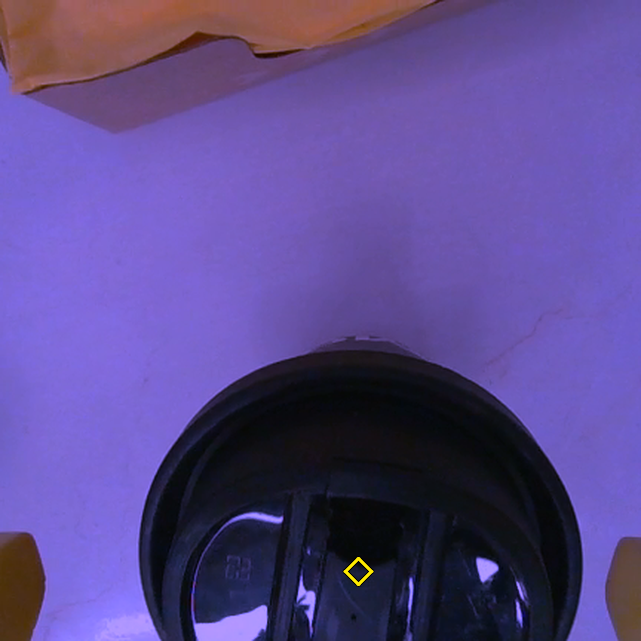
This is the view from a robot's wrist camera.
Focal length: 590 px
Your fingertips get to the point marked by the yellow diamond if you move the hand 5 millimeters to the right, 3 millimeters down and 1 millimeter forward.
